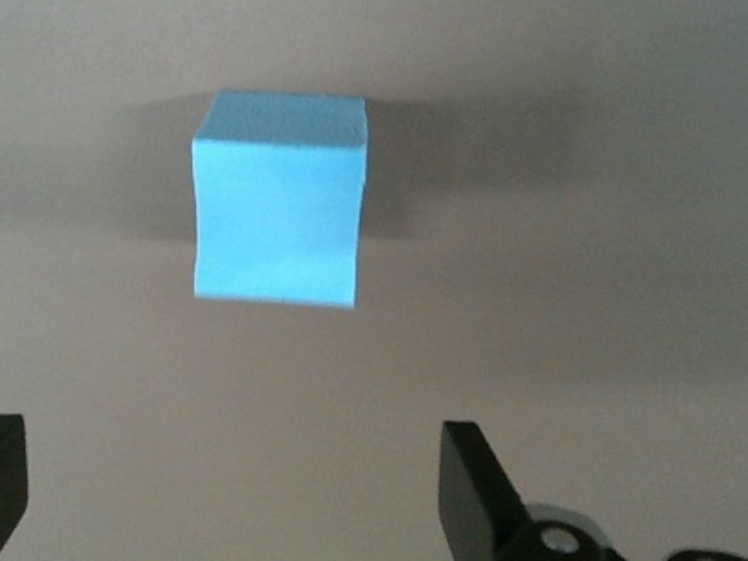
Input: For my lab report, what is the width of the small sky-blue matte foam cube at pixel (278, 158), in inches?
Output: About 2.2 inches.
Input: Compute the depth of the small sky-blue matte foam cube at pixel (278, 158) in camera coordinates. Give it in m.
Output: About 0.233 meters.
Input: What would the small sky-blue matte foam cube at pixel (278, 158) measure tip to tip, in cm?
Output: About 7.9 centimeters.
